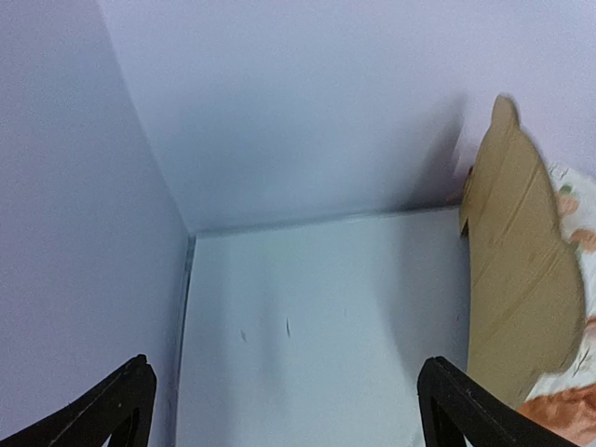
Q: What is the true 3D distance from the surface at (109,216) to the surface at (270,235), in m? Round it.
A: 0.28 m
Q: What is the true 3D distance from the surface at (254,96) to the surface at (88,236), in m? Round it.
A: 0.27 m
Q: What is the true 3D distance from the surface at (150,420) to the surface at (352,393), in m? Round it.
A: 0.32 m
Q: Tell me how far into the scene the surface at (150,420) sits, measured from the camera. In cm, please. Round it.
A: 9 cm
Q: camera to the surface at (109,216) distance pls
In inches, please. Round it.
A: 12 in
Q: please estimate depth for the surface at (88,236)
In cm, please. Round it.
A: 27 cm
